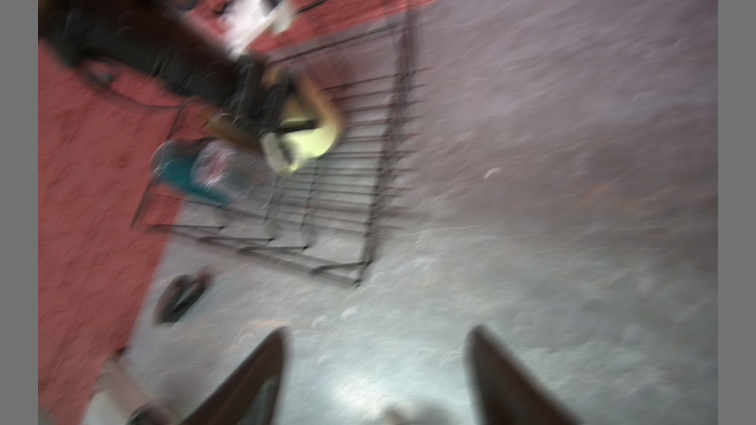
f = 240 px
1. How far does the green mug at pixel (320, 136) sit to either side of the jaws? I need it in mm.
Left 81 mm
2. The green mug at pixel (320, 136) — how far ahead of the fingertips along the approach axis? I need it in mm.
Approx. 293 mm
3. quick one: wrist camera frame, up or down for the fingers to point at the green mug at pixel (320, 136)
Up
